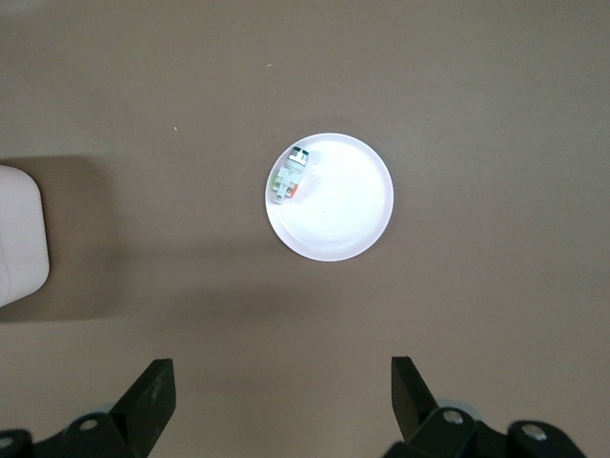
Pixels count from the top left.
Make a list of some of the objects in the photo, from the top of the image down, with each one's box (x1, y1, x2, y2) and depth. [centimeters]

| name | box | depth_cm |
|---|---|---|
| white round plate | [265, 133, 394, 261] | 54.8 |
| small toy figure | [272, 147, 309, 204] | 51.4 |
| white plastic container | [0, 166, 50, 306] | 51.7 |

